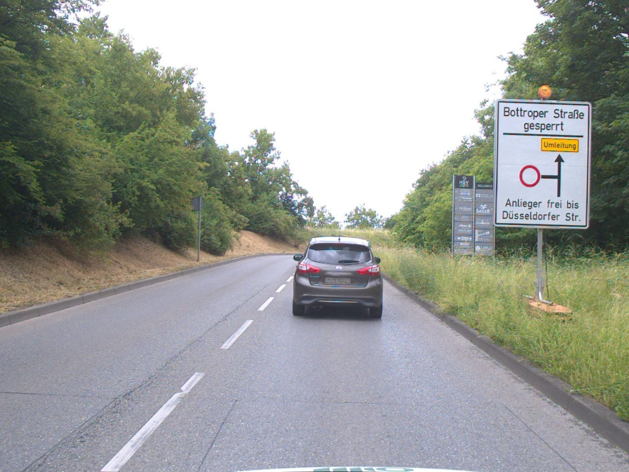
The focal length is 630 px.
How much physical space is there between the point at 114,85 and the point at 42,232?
8.61 meters

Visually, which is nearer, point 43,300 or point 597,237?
point 43,300

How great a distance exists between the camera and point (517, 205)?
10.4 metres

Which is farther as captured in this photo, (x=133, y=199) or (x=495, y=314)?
(x=133, y=199)

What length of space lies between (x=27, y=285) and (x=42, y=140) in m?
3.28

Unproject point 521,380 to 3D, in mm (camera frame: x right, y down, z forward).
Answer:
(2335, 1548, 7117)

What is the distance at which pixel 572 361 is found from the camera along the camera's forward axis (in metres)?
6.36

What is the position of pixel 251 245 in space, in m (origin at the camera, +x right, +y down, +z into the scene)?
(-5.23, 0.75, 53.26)

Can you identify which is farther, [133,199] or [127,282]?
[133,199]

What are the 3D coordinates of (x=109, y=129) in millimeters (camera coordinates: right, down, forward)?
(-7925, -3925, 24707)

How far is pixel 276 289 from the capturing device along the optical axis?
18.6 m

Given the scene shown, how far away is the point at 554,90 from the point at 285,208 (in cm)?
5200

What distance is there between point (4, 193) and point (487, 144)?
23.8m

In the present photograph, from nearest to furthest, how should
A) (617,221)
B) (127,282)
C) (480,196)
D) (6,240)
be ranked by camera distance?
(6,240) → (127,282) → (480,196) → (617,221)

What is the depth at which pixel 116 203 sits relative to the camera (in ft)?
77.2

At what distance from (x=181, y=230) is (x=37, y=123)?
14.9m

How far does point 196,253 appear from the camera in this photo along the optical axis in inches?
1355

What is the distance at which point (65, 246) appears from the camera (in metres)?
19.8

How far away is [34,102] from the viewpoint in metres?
14.4

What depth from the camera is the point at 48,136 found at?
15.1 meters

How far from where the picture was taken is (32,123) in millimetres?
15880

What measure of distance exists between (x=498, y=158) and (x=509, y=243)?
1339 cm

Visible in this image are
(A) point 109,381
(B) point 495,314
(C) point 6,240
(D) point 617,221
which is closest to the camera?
(A) point 109,381
